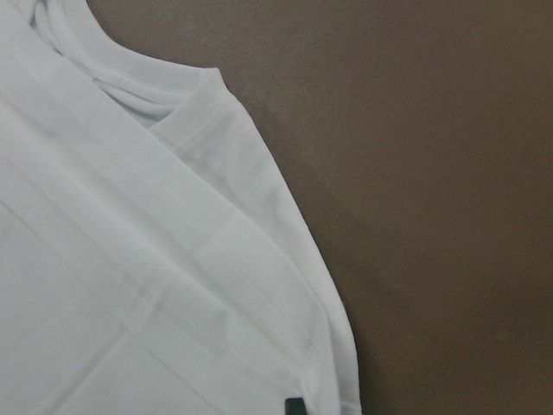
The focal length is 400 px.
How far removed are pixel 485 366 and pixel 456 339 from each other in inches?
0.64

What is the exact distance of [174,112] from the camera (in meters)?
0.24

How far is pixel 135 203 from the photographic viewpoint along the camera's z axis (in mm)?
226

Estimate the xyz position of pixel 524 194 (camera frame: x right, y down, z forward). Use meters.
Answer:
(0.124, -0.006, 0.200)

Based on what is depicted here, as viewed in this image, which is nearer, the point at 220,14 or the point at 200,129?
the point at 200,129

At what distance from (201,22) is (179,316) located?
0.18 meters

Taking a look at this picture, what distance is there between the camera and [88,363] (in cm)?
21.3

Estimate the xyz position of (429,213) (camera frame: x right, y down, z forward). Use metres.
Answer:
(0.078, 0.004, 0.205)

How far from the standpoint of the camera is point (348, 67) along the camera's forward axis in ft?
0.77

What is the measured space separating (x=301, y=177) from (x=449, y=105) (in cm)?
8.9

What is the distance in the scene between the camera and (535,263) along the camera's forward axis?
192 mm

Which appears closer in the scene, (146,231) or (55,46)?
(146,231)

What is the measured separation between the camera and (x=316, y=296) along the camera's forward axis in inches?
7.57

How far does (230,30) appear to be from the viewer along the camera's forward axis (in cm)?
25.3

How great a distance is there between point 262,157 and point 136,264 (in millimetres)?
89

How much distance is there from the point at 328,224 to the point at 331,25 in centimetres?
12.3

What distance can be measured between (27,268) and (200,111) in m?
0.14

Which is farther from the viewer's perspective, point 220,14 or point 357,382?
point 220,14

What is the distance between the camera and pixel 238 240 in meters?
0.21

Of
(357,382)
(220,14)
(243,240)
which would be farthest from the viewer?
(220,14)

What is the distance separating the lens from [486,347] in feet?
0.61

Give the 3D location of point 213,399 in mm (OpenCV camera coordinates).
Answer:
(-31, 95, 196)

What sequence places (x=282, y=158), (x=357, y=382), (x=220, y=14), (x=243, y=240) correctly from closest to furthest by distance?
(x=357, y=382), (x=243, y=240), (x=282, y=158), (x=220, y=14)
